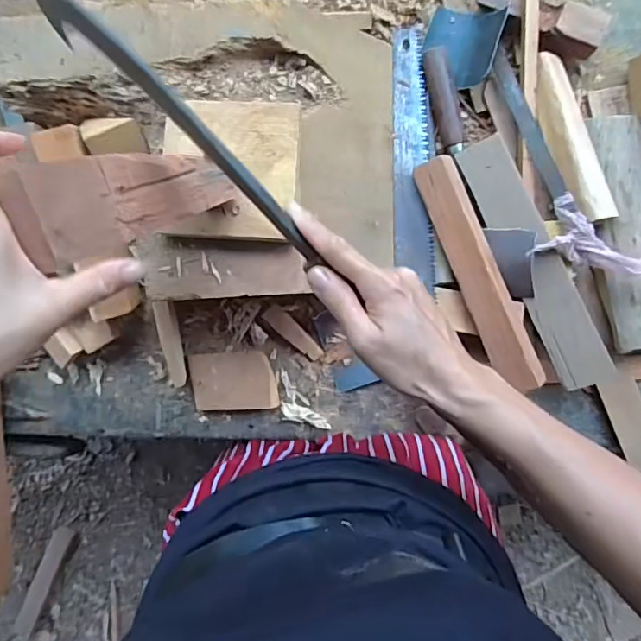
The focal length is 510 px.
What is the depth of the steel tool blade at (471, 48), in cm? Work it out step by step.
Endpoints: (423, 48), (498, 48)
Actual size ≈ 9.3 cm
Apparent size = 498 - 423 = 75 px
Depth = focal length · actual size / apparent size = 510 · 9.3 / 75 = 63.2 cm
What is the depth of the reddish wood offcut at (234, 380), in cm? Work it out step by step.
Endpoints: (190, 381), (277, 381)
Actual size ≈ 11.4 cm
Apparent size = 277 - 190 = 87 px
Depth = focal length · actual size / apparent size = 510 · 11.4 / 87 = 66.8 cm
